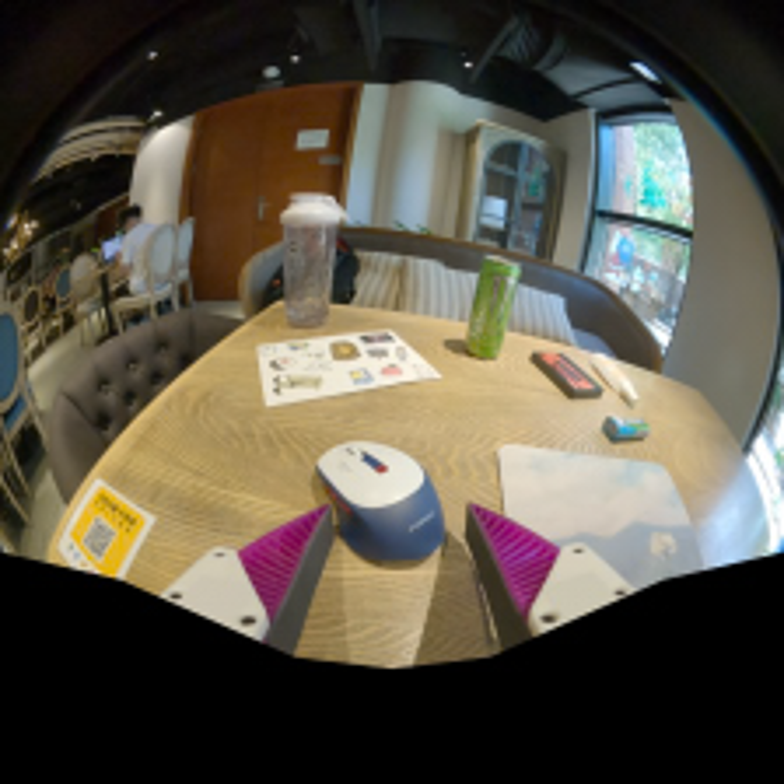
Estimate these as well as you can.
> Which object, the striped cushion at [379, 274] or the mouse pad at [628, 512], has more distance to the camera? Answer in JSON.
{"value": "striped cushion"}
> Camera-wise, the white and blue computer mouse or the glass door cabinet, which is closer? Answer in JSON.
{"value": "white and blue computer mouse"}
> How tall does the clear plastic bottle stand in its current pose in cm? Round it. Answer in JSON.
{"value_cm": 21}
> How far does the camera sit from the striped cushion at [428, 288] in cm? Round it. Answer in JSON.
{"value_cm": 119}
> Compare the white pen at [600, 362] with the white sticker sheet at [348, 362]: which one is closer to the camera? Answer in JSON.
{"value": "white sticker sheet"}
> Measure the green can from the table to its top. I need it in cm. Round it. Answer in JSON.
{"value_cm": 14}
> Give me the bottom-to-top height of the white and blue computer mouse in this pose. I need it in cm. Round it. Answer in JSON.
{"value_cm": 4}
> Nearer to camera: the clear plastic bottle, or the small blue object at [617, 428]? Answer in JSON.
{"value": "small blue object"}
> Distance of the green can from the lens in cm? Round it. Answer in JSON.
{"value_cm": 39}
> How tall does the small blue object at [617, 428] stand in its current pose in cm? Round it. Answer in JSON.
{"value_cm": 2}
